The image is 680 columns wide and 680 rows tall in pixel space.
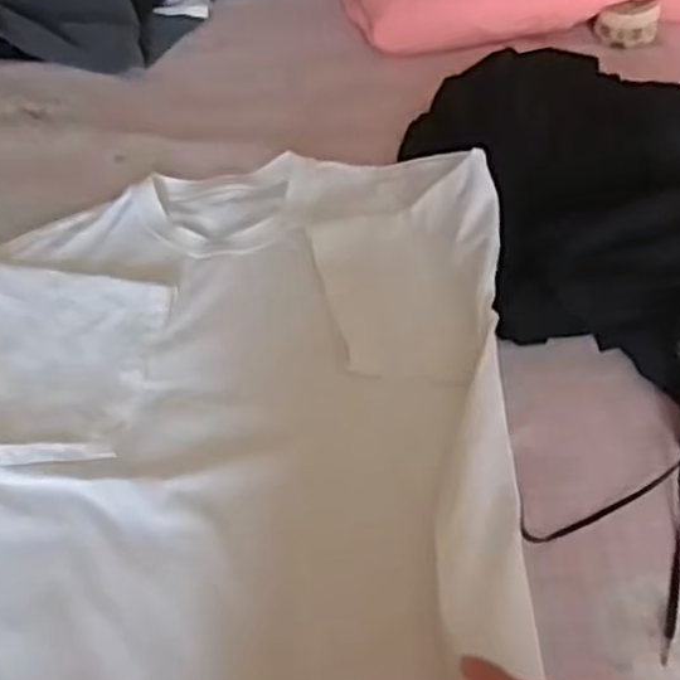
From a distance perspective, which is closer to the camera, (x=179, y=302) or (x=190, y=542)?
(x=190, y=542)

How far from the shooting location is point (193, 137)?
3.477 feet

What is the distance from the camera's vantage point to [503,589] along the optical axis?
66.2 cm

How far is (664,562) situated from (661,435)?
0.384 feet

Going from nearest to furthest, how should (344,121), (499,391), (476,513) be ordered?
(476,513) → (499,391) → (344,121)

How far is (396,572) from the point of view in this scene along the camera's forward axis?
0.698 metres

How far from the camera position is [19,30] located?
115.0 cm

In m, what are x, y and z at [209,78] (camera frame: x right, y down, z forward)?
(-0.169, -0.332, 1.136)

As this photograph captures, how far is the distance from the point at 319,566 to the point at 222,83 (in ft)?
2.212

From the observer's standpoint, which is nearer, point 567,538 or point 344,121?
point 567,538

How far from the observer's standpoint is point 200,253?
90.7 cm

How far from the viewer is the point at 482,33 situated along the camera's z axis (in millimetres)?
1119

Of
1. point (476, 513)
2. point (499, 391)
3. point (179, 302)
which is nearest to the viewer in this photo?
point (476, 513)

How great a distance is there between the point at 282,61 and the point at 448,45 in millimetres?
213

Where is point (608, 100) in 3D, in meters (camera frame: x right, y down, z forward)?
(0.271, -0.242, 0.922)

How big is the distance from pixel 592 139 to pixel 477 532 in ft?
1.502

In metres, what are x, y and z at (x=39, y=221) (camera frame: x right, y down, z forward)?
(-0.331, -0.129, 0.958)

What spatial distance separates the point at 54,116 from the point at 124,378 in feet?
1.405

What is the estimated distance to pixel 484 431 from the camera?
2.421ft

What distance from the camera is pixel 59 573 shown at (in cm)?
70.1

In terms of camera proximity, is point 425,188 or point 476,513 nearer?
point 476,513

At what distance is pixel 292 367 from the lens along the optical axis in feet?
2.667

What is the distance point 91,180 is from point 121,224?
0.340ft
